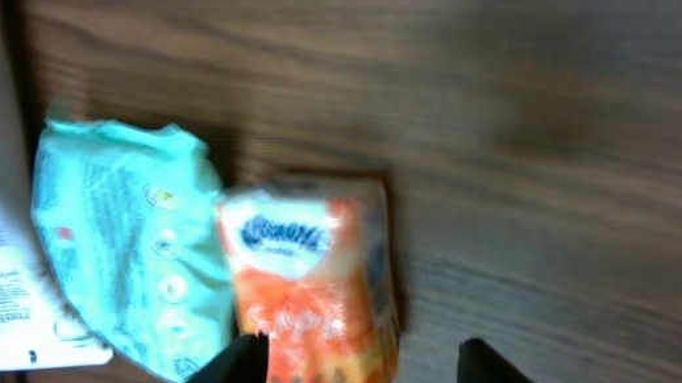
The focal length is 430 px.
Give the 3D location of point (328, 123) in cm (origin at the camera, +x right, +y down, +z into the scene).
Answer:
(-0.4, -2.3, 14.8)

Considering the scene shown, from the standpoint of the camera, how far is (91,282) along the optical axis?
165 millimetres

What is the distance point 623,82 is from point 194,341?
0.17m

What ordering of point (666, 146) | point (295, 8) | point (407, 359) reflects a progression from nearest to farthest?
point (666, 146)
point (295, 8)
point (407, 359)

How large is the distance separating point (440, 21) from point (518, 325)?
0.10 meters

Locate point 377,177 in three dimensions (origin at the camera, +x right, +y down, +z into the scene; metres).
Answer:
(0.013, -0.005, 0.147)

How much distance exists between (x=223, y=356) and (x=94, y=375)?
0.22 m

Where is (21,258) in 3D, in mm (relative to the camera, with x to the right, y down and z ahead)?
(-136, 29, 187)

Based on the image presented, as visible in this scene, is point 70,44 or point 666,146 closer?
point 666,146

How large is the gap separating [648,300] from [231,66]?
158 mm

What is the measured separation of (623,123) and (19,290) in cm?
24.5

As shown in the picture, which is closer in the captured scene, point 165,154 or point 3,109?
point 165,154

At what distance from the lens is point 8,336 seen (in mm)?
214

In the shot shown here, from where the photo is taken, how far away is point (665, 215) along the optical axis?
117 millimetres

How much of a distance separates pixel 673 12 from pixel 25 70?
0.24 m

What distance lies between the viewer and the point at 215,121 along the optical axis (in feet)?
0.54

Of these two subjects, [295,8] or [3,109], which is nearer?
[295,8]

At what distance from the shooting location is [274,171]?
16.2cm

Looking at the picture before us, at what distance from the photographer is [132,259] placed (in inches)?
6.37

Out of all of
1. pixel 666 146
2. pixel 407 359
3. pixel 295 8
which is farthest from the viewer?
pixel 407 359

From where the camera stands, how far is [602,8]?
109 mm

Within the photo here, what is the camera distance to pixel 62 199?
0.508ft

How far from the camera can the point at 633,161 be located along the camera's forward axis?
11.6 centimetres
